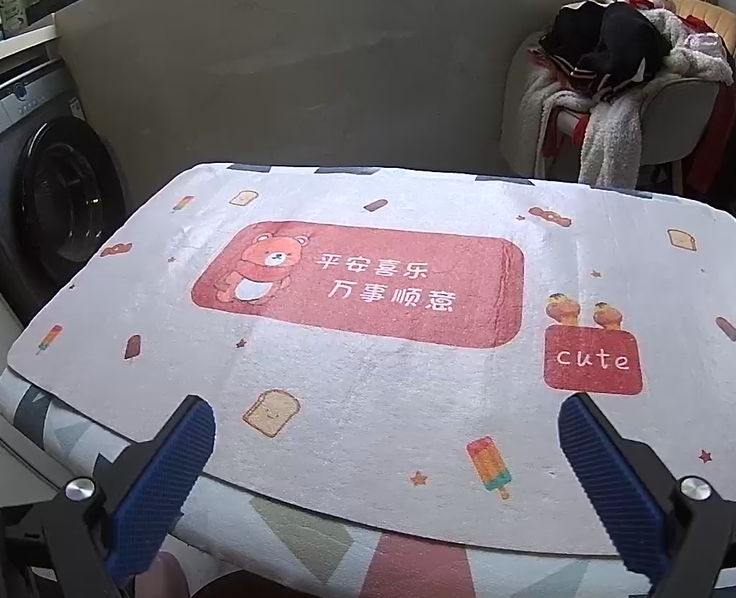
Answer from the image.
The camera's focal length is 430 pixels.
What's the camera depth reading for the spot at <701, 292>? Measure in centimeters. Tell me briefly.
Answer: Close to 37.8 cm.
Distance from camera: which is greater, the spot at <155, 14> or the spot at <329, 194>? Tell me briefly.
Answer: My answer is the spot at <155, 14>.
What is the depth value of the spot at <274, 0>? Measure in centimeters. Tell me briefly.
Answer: About 95.1 cm from the camera.
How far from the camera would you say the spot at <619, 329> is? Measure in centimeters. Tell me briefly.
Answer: Close to 36.5 cm.
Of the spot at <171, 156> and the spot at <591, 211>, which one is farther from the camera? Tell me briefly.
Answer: The spot at <171, 156>, it's more distant.
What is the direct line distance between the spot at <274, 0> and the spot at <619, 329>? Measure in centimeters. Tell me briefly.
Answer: The distance is about 114.4 cm.
